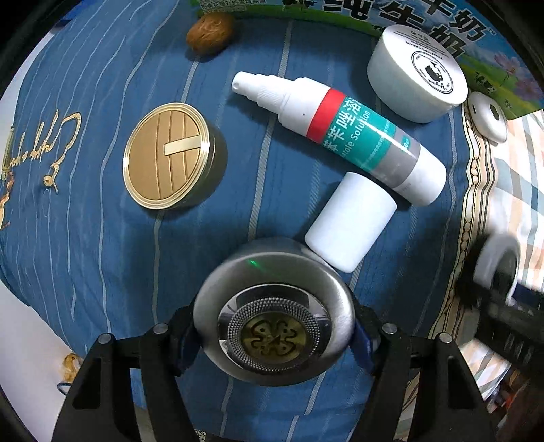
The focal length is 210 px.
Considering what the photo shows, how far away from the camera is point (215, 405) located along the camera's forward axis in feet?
0.420

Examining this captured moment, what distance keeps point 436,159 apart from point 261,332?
0.405ft

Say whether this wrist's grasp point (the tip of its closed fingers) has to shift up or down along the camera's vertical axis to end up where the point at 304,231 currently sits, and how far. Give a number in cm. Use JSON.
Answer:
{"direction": "up", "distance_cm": 3.4}

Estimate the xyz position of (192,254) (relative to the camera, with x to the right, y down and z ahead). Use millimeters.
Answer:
(-50, 14, 121)

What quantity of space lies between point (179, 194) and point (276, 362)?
9.2cm

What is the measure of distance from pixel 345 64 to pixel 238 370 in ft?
0.611

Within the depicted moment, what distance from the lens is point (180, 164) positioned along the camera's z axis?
9.6 centimetres

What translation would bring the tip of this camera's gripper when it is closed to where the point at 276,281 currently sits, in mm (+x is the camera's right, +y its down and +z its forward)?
(1, -16, -54)

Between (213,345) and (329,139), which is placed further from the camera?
(329,139)

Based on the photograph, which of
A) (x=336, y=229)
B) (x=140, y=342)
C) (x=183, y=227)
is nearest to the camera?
(x=140, y=342)

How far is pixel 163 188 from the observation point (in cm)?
9.8

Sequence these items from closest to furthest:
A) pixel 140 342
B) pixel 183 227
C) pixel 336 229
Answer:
pixel 140 342 < pixel 336 229 < pixel 183 227

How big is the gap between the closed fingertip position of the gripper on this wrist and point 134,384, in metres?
0.192

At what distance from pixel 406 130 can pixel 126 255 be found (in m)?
0.211

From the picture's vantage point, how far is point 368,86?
10.2cm

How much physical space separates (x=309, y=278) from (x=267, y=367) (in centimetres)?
4.2

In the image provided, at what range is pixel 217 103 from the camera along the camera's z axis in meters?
0.111

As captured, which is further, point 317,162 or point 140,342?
point 317,162

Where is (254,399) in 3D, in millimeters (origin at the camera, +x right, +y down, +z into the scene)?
(-15, 132, 123)

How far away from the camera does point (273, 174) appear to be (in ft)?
0.370

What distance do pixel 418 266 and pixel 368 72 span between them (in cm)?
13.2

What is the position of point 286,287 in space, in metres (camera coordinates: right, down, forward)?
(0.005, 0.021, 0.075)

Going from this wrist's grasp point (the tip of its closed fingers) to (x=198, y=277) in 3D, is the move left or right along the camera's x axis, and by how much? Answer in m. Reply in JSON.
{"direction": "left", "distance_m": 0.046}

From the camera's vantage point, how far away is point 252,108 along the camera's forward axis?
0.362ft

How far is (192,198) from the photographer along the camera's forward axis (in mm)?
107

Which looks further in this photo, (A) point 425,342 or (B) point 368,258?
(B) point 368,258

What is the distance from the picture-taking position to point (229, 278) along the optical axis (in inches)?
3.07
